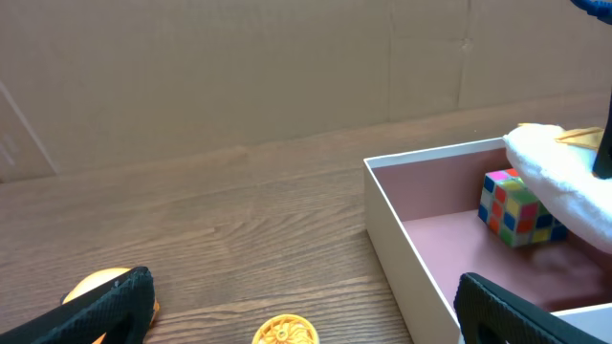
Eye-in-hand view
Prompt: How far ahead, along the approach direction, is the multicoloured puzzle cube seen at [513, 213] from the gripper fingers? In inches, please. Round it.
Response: Approximately 7 inches

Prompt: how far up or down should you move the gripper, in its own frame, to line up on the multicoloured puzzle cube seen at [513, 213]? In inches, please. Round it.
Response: 4 inches down

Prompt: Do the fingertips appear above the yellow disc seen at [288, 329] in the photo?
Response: Yes

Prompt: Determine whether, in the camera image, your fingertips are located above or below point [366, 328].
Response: Above

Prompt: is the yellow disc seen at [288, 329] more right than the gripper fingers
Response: No

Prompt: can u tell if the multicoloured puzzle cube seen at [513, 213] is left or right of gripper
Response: Right

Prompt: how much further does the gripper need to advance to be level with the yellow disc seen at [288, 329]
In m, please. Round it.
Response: Approximately 0.09 meters

